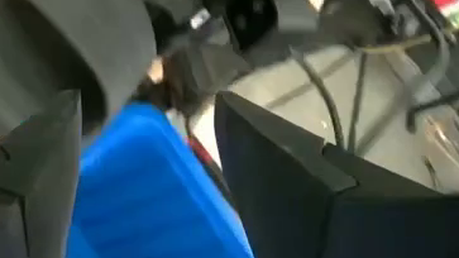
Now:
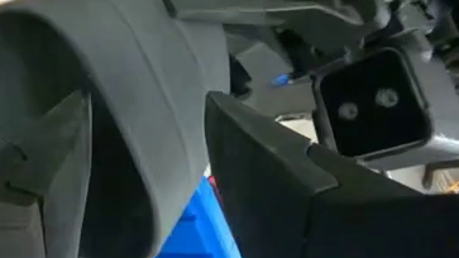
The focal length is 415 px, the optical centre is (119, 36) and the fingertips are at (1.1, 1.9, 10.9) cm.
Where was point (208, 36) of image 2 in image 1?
out of view
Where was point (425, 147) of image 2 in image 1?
[279, 27]
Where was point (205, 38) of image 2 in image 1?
out of view
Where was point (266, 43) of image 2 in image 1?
out of view
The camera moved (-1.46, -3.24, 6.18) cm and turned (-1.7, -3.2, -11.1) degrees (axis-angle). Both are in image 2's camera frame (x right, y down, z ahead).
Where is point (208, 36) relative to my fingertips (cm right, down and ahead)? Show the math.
In image 1: out of view, so can't triangulate
Depth ≈ 14.8 cm
Right of the camera = (x - centre x) * depth / focal length = (208 - 119) * 14.8 / 415 = 3.2 cm
Down from the camera = (y - centre y) * depth / focal length = (36 - 36) * 14.8 / 415 = 0.0 cm
From the fingertips = (right, down, depth) - fingertips = (3.2, 0.0, 14.8) - (1.1, 1.9, 10.9) = (2.1, -1.9, 3.9) cm
Between the fingers? no
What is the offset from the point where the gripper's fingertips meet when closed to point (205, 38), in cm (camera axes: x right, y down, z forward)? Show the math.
In image 1: out of view, so can't triangulate
Depth ≈ 14.6 cm
Right of the camera = (x - centre x) * depth / focal length = (205 - 119) * 14.6 / 415 = 3.0 cm
Down from the camera = (y - centre y) * depth / focal length = (38 - 36) * 14.6 / 415 = 0.1 cm
From the fingertips = (right, down, depth) - fingertips = (3.0, 0.1, 14.6) - (1.1, 1.9, 10.9) = (1.9, -1.8, 3.7) cm
Between the fingers? no
